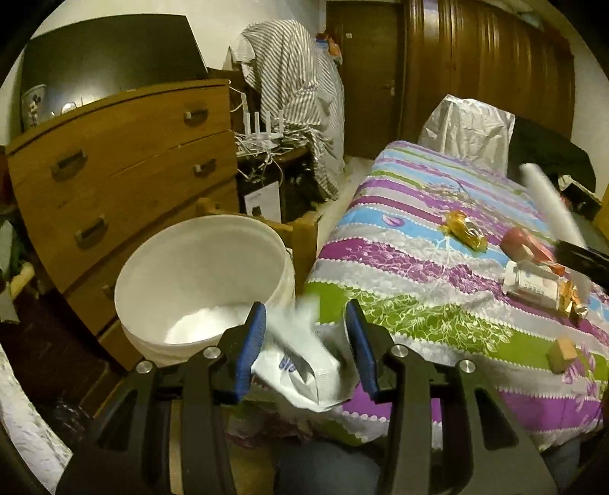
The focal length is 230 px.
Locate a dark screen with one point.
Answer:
(107,57)

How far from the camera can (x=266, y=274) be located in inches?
14.43

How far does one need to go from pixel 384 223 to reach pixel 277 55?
1.347 metres

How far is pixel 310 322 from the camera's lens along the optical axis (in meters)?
0.121

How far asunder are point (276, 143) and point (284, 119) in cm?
17.0

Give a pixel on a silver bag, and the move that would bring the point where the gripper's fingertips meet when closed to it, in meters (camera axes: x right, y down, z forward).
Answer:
(468,126), offset (1.159, -0.932, 1.054)

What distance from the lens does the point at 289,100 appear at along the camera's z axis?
1.193m

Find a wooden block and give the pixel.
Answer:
(563, 354)

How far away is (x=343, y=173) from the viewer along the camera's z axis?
7.008 ft

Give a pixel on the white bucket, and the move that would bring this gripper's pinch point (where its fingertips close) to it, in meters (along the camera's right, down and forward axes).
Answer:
(202, 286), offset (-0.197, 0.030, 0.276)

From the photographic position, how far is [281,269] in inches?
12.14

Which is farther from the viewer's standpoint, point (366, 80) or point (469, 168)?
point (366, 80)

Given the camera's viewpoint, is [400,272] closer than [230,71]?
Yes

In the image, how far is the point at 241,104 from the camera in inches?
46.63

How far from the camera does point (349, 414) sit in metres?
0.171

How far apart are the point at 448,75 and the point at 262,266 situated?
7.513 feet

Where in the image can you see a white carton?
(533, 286)

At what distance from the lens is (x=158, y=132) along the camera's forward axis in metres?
0.504

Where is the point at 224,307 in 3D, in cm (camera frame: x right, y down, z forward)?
(-15.4, 10.5, 40.9)

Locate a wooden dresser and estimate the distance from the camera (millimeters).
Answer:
(126, 171), 451 millimeters

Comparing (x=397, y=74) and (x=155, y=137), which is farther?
(x=397, y=74)

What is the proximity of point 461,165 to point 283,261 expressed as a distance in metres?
1.129

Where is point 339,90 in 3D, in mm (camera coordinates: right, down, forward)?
(291, -1440, 1713)
